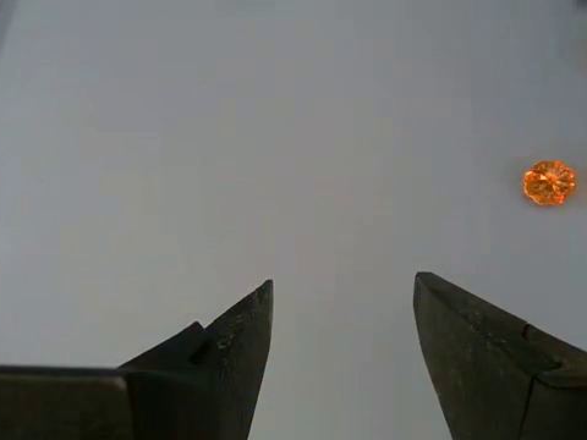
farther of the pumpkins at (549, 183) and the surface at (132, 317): The surface at (132, 317).
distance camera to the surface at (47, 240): 28.2 centimetres.
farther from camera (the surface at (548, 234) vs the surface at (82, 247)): The surface at (82, 247).
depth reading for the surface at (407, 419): 19.9 centimetres.
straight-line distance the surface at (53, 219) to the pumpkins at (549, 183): 31.6 centimetres.
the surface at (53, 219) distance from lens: 28.5 centimetres.
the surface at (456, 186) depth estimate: 21.9 centimetres.
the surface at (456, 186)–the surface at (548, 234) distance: 5.2 centimetres.
